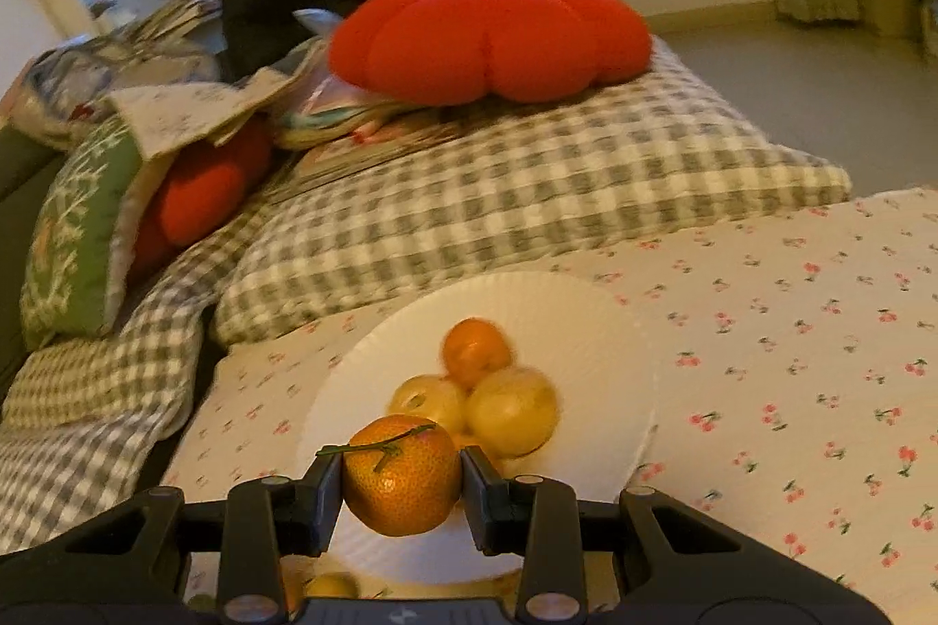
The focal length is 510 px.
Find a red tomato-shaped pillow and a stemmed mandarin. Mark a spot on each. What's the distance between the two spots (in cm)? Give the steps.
Red tomato-shaped pillow: pixel (490, 38), depth ≈ 40.8 cm
Stemmed mandarin: pixel (401, 475), depth ≈ 12.7 cm
Offset in the image plane ≈ 32.3 cm
Depth offset = 40.8 - 12.7 = 28.1 cm
Distance = sqrt(offset in the image plane^2 + depth offset^2) = sqrt(32.3^2 + 28.1^2) = 42.8 cm
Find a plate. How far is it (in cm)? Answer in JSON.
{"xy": [598, 313], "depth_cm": 28.0}
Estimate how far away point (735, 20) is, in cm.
150.2
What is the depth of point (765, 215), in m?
0.315
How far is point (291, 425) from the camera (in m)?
0.396
